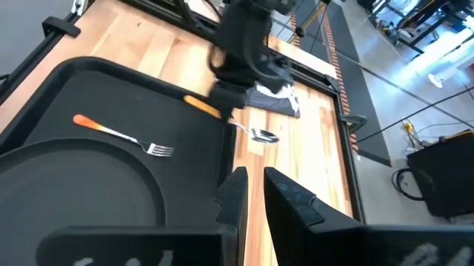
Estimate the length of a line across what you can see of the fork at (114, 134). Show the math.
Actual size ≈ 17.5 cm
Edges: (73, 119), (170, 154)
Size in the image = √((170 − 73)² + (154 − 119)²) = 103 px
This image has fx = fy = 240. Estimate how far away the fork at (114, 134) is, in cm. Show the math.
Distance = focal length × actual size ÷ size in the image = 240 × 17.5 ÷ 103 = 40.8 cm
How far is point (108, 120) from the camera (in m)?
0.434
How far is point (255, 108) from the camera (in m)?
0.618
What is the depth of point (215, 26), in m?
0.690
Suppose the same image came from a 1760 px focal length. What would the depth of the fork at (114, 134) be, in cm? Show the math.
Distance = focal length × actual size ÷ size in the image = 1760 × 17.5 ÷ 103 = 299.0 cm
